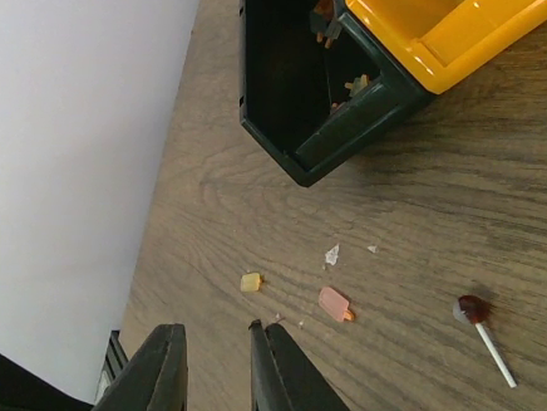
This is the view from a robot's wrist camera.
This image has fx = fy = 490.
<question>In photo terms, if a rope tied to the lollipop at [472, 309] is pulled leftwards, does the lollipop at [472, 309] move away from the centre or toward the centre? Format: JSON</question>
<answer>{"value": "toward the centre"}</answer>
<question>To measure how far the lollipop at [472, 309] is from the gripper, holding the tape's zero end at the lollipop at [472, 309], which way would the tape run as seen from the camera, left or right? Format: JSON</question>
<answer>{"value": "left"}</answer>
